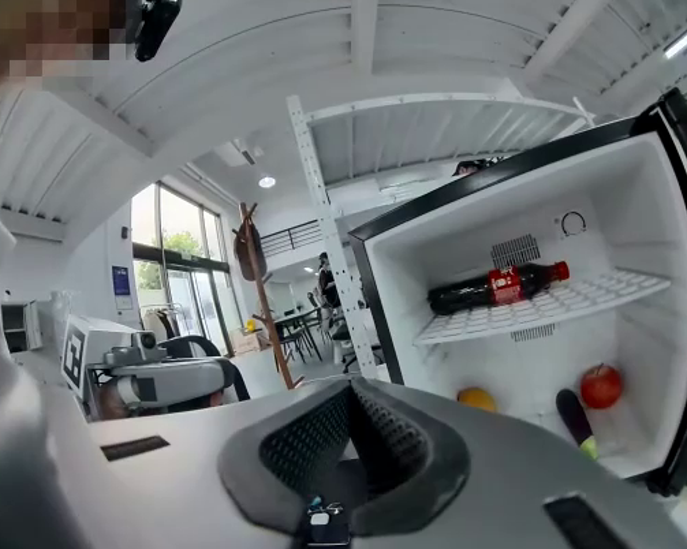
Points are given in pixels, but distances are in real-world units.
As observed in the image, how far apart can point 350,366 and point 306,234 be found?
4.840 meters

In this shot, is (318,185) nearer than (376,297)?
No

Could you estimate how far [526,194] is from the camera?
185mm

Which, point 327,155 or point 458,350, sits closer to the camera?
point 458,350

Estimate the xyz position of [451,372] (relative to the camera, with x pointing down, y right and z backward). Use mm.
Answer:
(209, 228, -384)

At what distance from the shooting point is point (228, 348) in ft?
15.744

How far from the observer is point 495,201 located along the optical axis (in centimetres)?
19.3

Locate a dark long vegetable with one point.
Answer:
(572, 418)

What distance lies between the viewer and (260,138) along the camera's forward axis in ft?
12.507

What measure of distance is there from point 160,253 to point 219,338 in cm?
239.0

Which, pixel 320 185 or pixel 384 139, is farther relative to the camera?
pixel 384 139

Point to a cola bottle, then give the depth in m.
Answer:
[499,287], 0.275 m

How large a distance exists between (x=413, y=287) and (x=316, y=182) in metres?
0.506

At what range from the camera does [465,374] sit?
0.382 metres

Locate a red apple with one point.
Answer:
(600, 385)

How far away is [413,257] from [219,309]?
5.710 metres

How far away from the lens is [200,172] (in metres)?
4.104

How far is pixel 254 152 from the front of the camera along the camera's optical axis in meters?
4.162

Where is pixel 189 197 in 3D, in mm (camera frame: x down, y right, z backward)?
(-1948, -3913, -4410)

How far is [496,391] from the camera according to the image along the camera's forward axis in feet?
1.102
